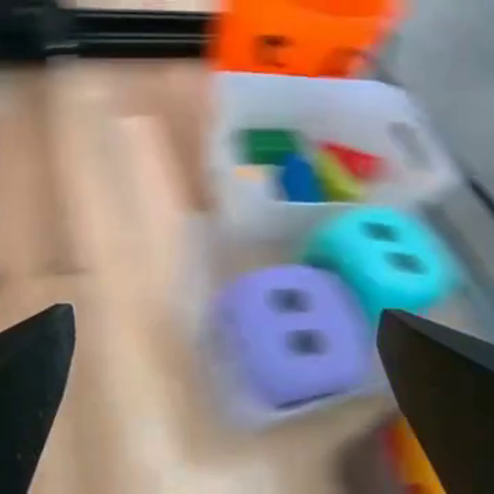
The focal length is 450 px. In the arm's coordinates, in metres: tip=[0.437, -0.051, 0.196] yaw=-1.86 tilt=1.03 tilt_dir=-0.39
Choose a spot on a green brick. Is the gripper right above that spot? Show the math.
Green brick: pixel (266, 143)
Where the gripper would land: (146, 487)
Error right in the image ≈ 0.098 m
Error up in the image ≈ 0.301 m
Image right, in the arm's axes = (cos(yaw), sin(yaw)) = (cos(-1.86), sin(-1.86)) = (-0.285, -0.958)
Image up, in the arm's axes = (-sin(yaw), cos(yaw)) = (0.958, -0.285)
Move = error right × image right + error up × image up = 0.098 × (-0.285, -0.958) + 0.301 × (0.958, -0.285) = (0.260, -0.180) m
New position = tip + move = (0.437, -0.051) + (0.260, -0.180) = (0.697, -0.231) m
Length of the move = √(0.260² + (-0.180)²) = 0.316 m
Lined up (within 0.02 m)? 0.316 ≥ 0.02, so no
